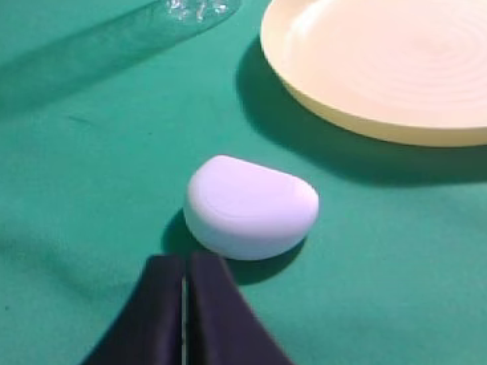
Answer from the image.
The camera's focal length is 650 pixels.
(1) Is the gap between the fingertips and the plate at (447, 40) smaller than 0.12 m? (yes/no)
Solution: no
